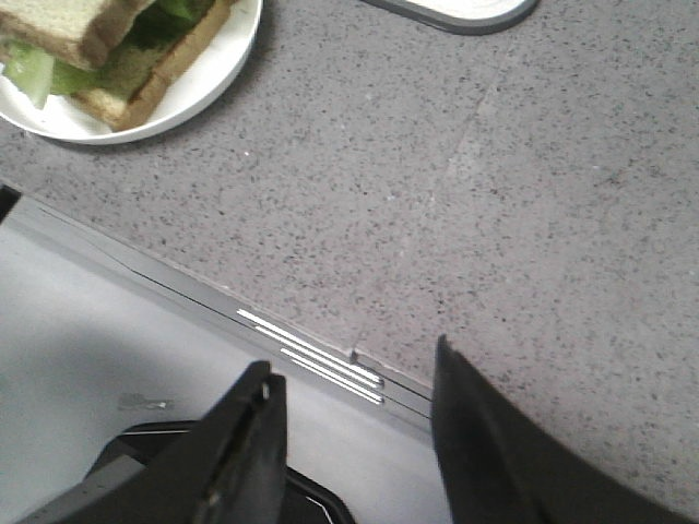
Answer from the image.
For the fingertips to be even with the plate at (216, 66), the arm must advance 24.8 centimeters.
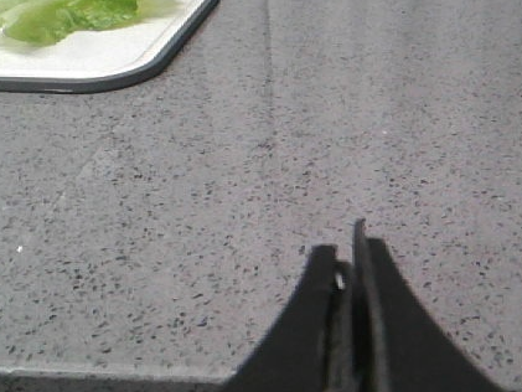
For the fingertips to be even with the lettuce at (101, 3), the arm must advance 36.3 centimeters.
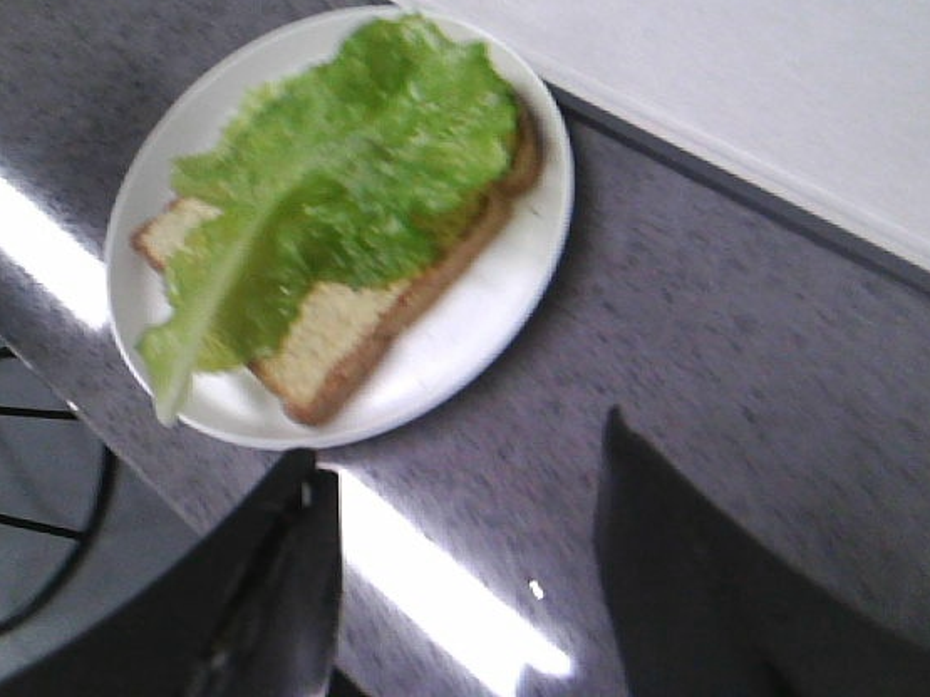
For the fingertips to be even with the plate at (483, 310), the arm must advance 16.9 centimeters.
